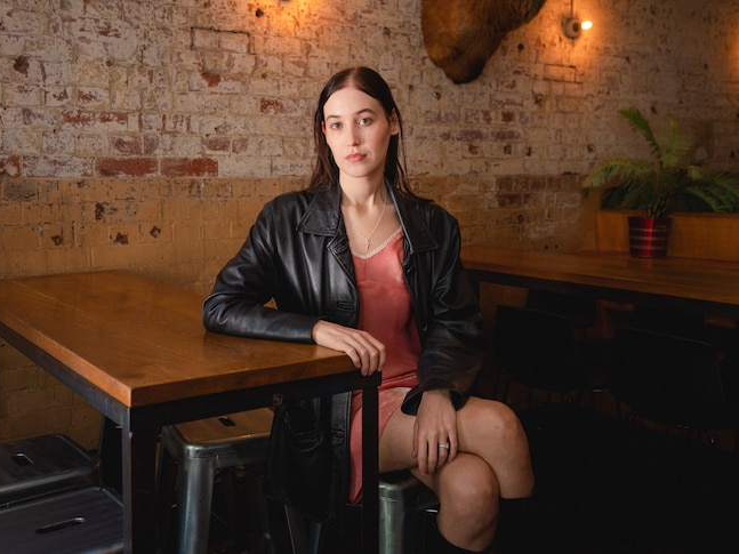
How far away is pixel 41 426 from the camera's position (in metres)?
3.26

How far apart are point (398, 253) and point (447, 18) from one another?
2319 mm

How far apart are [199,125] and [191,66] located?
24cm

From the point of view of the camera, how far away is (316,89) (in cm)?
386

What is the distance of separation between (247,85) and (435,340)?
189 cm

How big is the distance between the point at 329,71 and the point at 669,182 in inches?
87.9

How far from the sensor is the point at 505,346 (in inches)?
143

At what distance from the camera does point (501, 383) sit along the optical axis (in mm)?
4860

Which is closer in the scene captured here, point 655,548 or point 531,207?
point 655,548

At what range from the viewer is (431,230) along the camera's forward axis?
231cm

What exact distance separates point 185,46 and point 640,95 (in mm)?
3197

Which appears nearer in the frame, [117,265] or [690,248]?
[117,265]

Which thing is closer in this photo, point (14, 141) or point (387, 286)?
point (387, 286)

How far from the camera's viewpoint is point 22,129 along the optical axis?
305cm

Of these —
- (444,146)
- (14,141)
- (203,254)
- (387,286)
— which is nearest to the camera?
(387,286)

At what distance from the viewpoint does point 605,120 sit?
5.23 m

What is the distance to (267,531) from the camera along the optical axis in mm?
2480

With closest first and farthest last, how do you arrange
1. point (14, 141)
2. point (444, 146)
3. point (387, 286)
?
point (387, 286)
point (14, 141)
point (444, 146)

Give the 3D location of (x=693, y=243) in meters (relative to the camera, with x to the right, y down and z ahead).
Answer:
(1.78, -0.18, 4.59)

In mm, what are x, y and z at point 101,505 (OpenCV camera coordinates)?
(-662, 563, 2000)

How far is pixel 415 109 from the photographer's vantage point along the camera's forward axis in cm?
431

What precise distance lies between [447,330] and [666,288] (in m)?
1.31

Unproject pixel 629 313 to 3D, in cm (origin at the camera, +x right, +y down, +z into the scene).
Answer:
(146, 20, 467)
